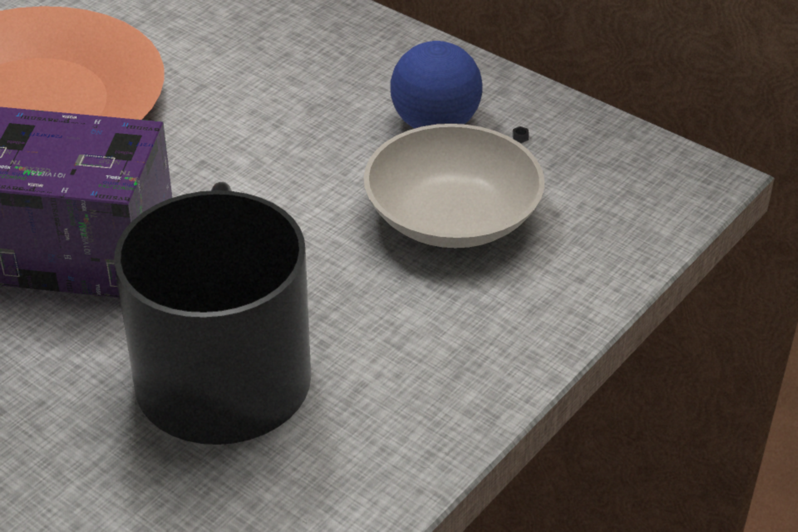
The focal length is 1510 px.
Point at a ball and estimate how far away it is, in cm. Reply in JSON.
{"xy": [435, 85], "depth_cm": 89.9}
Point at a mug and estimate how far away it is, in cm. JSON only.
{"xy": [223, 352], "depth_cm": 70.7}
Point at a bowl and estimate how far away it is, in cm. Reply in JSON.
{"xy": [454, 184], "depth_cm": 89.6}
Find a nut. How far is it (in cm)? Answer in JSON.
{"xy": [520, 134], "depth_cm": 93.9}
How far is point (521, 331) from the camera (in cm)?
81.1
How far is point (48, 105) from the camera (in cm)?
95.1
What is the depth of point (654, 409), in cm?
119.4
